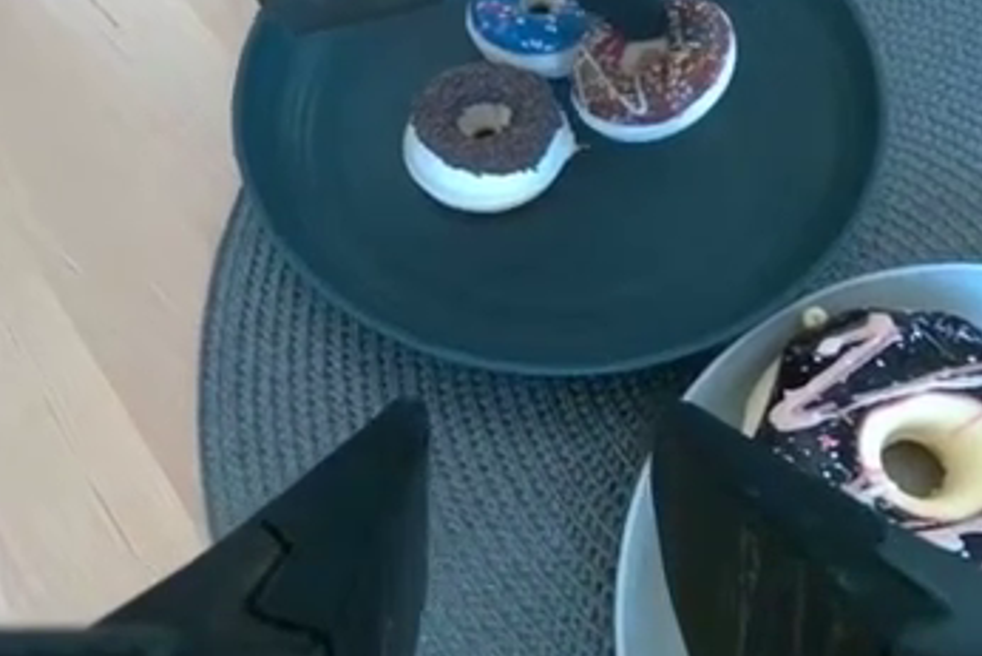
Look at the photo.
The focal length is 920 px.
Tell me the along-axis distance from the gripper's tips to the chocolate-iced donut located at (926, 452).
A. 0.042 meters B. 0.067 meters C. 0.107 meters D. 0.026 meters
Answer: C
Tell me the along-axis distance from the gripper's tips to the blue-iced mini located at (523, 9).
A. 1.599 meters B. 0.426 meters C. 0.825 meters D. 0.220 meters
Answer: D
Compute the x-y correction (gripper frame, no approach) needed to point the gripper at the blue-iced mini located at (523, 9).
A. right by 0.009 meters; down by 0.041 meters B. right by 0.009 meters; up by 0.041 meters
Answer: B
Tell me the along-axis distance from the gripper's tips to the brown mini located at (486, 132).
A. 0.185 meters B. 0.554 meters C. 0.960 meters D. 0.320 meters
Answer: A
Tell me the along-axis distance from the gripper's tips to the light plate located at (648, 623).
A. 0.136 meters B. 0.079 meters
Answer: B
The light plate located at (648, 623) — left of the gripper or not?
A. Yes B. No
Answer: B
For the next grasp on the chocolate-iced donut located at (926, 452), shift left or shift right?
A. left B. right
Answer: B
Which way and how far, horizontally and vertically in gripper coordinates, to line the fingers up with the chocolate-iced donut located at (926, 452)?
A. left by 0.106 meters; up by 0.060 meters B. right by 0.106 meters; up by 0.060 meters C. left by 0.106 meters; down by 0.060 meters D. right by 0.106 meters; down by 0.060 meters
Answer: D
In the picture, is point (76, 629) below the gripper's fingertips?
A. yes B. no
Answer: A
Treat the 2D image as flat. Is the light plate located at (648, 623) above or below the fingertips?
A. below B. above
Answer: A
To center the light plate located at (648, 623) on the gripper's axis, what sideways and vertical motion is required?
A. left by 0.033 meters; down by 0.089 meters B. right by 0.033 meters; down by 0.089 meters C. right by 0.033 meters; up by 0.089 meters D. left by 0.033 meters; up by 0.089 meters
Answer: B
